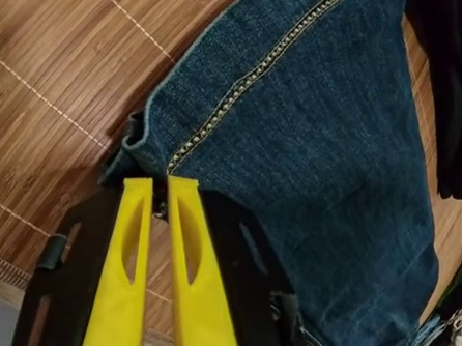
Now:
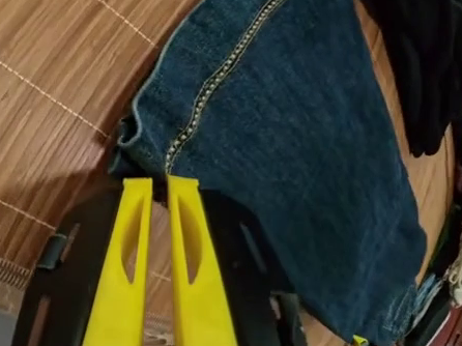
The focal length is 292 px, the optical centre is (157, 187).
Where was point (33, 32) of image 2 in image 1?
moved
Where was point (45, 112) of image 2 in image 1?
moved
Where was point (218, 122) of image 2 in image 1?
moved
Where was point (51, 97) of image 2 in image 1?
moved
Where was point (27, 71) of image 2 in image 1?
moved
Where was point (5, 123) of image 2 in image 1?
moved
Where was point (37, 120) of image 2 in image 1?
moved
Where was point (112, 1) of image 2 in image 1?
moved
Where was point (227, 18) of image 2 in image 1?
moved
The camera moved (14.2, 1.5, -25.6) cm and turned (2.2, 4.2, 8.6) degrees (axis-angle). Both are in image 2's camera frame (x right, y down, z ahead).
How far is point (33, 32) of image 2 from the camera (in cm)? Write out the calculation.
Match in image 1: it moved, so can't triangulate
Depth ≈ 15.8 cm
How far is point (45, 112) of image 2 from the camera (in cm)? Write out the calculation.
Match in image 1: it moved, so can't triangulate
Depth ≈ 17.3 cm
